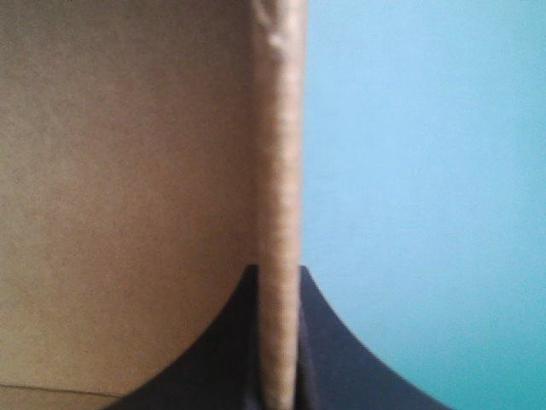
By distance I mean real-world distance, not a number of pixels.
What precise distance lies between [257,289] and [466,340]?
0.942 ft

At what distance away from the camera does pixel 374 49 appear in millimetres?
261

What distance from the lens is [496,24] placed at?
272 mm

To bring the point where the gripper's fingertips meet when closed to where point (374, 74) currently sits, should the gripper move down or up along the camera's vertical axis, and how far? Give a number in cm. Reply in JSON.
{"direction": "up", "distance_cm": 10.1}

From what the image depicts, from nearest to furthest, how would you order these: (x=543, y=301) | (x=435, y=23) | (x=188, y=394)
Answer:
1. (x=188, y=394)
2. (x=435, y=23)
3. (x=543, y=301)

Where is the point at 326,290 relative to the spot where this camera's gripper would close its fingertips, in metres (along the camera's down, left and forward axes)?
(0.046, -0.039, 0.190)

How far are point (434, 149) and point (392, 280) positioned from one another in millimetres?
99

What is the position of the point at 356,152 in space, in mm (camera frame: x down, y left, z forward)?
(-22, -56, 280)

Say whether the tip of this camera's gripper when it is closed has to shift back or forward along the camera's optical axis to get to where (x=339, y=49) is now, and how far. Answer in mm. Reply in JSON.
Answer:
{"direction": "forward", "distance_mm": 133}

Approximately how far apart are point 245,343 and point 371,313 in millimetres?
262

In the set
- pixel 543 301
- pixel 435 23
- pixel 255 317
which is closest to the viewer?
pixel 255 317

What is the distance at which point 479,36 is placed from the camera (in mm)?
270

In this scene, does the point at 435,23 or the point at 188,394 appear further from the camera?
the point at 435,23

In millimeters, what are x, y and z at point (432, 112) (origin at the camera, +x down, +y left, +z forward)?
(-48, -105, 278)

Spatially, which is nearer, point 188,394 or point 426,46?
point 188,394

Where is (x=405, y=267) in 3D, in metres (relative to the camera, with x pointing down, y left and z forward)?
(0.060, -0.097, 0.308)

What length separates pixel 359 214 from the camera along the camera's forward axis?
0.962ft

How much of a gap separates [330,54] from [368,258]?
0.144 metres

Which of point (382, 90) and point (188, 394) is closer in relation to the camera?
point (188, 394)

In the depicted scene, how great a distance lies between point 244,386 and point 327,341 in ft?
0.071

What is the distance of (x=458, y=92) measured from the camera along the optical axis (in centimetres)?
27.7

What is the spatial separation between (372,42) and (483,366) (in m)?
0.260

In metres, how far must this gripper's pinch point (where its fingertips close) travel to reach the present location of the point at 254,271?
0.014

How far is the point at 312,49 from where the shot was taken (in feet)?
0.813

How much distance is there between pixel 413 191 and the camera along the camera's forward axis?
0.960ft

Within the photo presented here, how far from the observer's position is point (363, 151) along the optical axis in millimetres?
281

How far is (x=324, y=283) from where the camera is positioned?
1.018 feet
